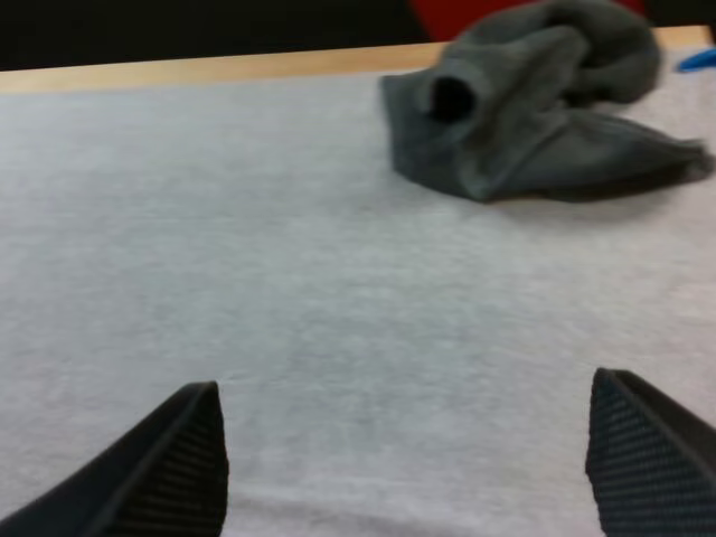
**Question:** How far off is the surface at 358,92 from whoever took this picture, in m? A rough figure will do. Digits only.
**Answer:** 0.67

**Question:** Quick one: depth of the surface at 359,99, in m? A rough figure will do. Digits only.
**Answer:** 0.67

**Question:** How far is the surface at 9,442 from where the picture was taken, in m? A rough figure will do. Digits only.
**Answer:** 0.50

